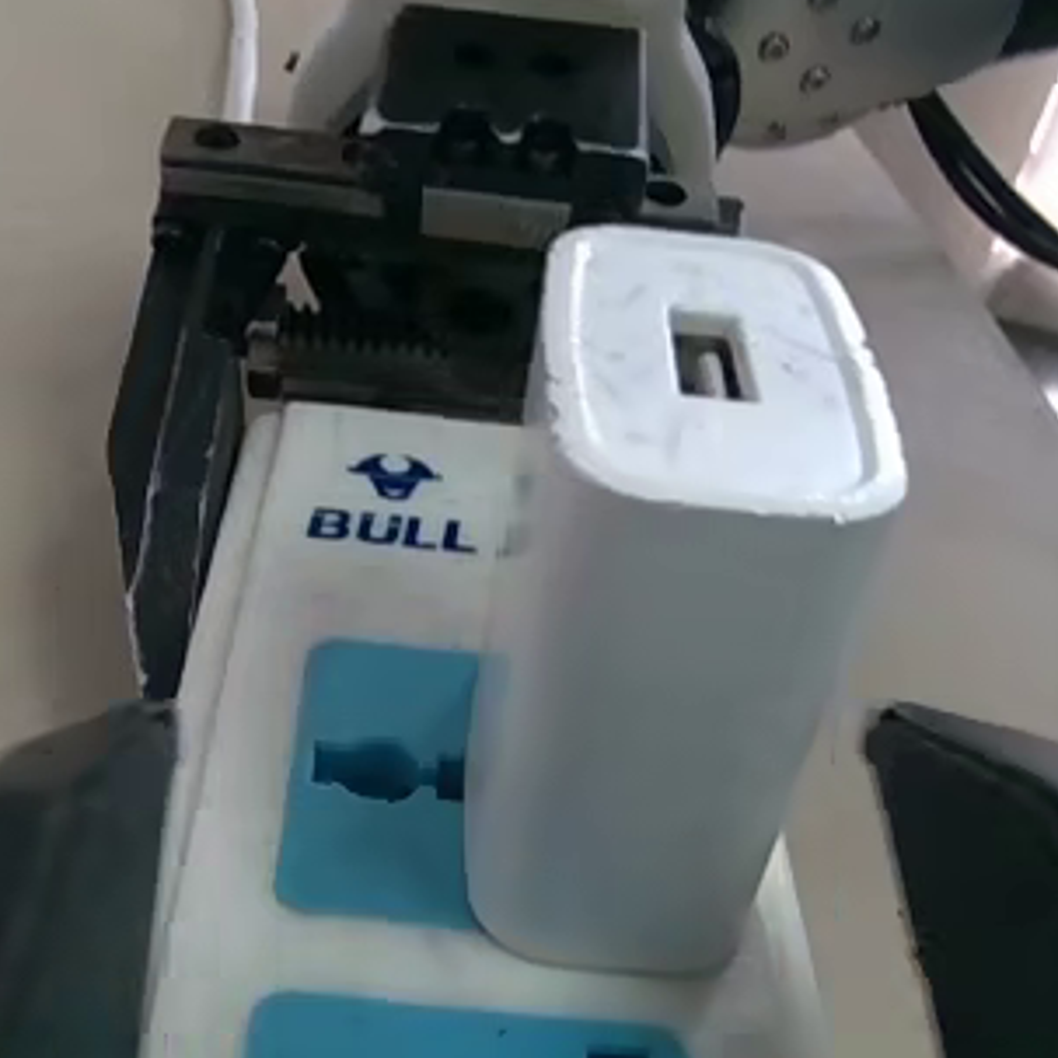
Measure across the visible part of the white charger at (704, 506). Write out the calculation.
Real size ≈ 6.0 cm
Endpoints: (628, 972), (747, 245)
Apparent size = sqrt((747 - 628)^2 + (972 - 245)^2) = 737 px
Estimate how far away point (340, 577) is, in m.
0.15
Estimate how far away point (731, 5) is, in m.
0.25
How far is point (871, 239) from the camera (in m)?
0.32
